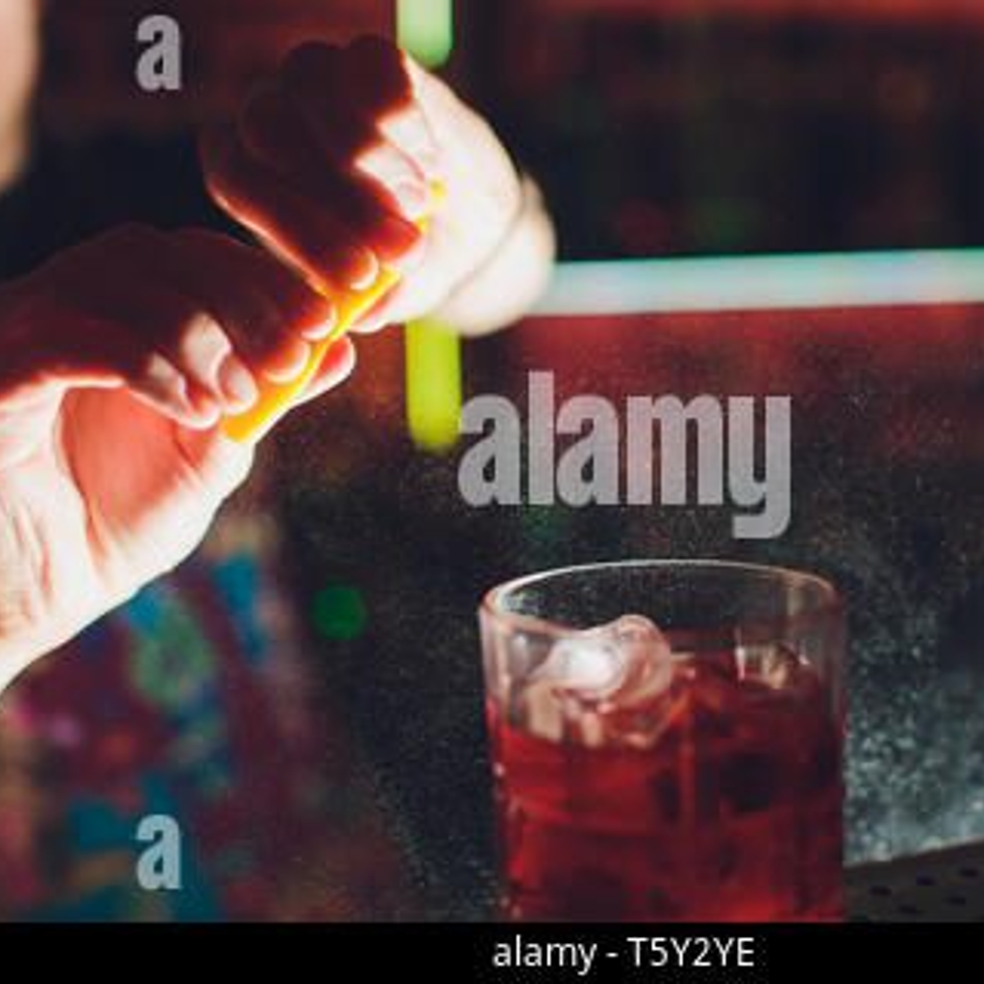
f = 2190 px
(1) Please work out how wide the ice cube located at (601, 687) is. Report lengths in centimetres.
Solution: 3.7 cm
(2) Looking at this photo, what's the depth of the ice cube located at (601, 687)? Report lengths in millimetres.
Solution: 490 mm
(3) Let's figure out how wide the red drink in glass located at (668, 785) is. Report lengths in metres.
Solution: 0.078 m
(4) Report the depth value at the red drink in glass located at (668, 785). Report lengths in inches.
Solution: 19.0 in
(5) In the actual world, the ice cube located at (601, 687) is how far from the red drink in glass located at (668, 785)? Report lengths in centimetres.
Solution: 2.7 cm
